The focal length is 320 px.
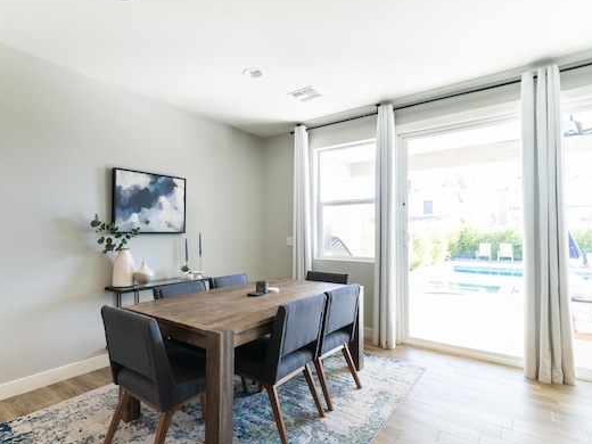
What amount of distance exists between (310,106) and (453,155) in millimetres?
1669

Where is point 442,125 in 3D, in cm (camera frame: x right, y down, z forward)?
(152, -101, 356)

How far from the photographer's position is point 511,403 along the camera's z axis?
8.17 feet

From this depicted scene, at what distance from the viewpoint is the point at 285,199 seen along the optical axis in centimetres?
471

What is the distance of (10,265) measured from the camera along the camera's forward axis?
7.59 feet

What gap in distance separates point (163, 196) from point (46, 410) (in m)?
2.10

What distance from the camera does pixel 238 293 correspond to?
258 centimetres

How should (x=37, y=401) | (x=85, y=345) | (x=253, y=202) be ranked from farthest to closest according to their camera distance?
(x=253, y=202), (x=85, y=345), (x=37, y=401)

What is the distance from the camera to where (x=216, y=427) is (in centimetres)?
152

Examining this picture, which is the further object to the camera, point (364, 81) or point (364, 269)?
point (364, 269)

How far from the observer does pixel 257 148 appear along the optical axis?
15.9 ft

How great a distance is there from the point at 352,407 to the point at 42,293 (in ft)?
8.60

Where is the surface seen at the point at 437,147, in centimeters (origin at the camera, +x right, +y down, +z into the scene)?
(156, -83, 375)

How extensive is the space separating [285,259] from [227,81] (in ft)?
8.26

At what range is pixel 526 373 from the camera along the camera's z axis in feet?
9.80

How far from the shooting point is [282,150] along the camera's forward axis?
188 inches

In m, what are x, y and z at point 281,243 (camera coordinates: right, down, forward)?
(-0.23, 0.31, 4.71)

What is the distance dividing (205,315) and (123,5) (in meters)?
2.01

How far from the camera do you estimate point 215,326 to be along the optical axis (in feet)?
5.44

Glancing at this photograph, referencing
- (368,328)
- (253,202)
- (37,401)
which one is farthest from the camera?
(253,202)

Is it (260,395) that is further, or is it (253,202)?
(253,202)

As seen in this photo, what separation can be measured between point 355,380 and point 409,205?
206 cm
